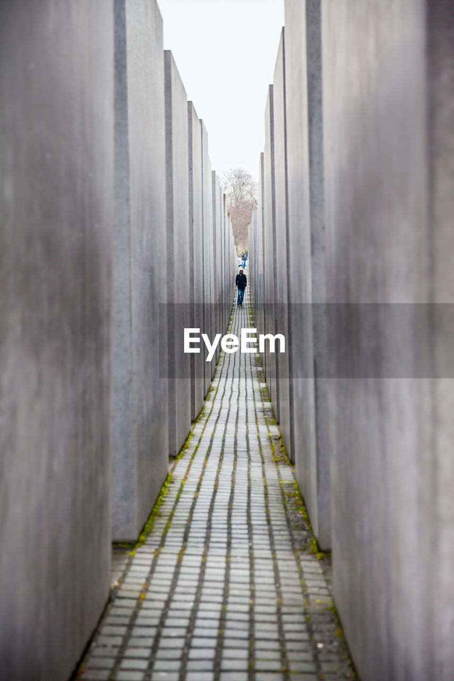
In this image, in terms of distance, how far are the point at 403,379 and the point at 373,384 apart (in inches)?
21.6

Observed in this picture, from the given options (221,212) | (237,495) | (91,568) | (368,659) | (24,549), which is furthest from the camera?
(221,212)

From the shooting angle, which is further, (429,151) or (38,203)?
(38,203)

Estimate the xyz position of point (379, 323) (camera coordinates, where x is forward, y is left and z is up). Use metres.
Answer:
(2.95, -0.64, 0.07)

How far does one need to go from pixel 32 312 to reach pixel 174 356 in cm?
595

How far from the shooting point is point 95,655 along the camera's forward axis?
3877 mm

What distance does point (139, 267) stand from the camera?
594 cm

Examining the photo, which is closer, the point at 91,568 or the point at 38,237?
the point at 38,237

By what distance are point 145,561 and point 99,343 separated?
6.64ft

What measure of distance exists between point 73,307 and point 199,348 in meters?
8.65

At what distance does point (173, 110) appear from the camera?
891cm

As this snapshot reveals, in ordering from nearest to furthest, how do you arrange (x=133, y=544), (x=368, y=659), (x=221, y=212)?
(x=368, y=659) → (x=133, y=544) → (x=221, y=212)

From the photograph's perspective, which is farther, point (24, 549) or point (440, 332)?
point (24, 549)

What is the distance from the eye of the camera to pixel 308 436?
6234 millimetres

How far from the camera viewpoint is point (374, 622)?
10.3 feet

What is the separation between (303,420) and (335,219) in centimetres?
295

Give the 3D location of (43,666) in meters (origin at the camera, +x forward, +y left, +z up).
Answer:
(3.03, 0.79, -1.41)

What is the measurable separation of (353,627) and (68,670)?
1492 mm

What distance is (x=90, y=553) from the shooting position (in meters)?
4.02

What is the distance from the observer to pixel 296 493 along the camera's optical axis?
7273 millimetres

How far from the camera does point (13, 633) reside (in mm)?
2643

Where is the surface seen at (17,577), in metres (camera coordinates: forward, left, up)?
(2.69, 0.80, -0.91)

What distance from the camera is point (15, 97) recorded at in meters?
2.64
